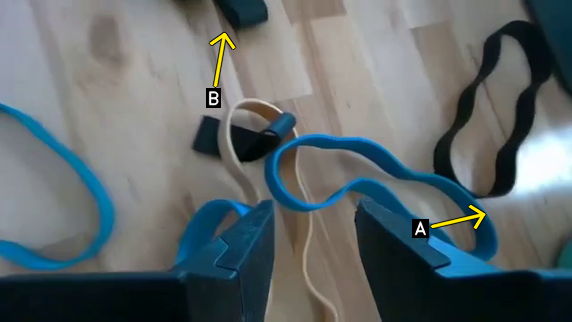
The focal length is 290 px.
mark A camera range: 18.4 cm
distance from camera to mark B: 17.8 cm
